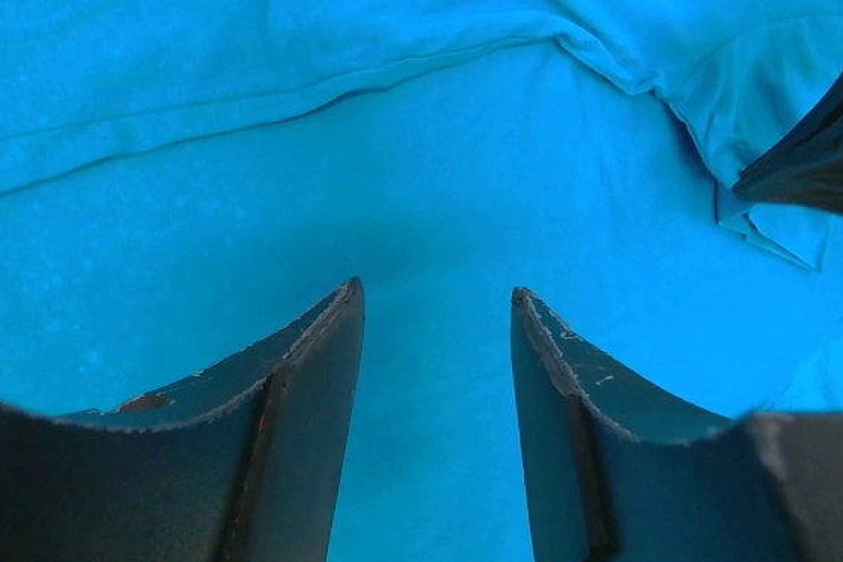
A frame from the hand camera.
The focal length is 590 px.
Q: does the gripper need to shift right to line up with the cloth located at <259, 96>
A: No.
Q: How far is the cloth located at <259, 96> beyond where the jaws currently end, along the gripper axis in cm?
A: 11.2
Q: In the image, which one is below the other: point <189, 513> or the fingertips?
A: Point <189, 513>.
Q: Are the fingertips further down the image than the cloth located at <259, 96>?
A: Yes.
